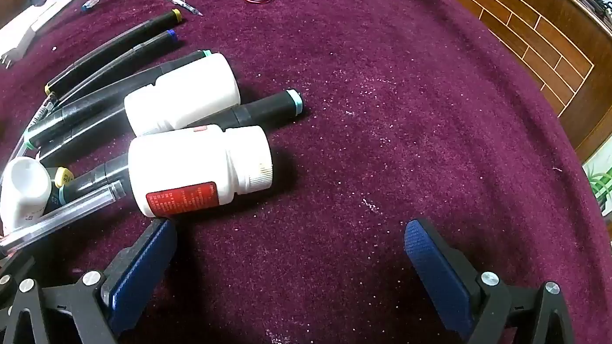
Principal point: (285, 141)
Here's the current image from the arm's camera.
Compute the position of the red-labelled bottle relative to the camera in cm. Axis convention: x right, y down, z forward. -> (-3.3, 1.1, 9.5)
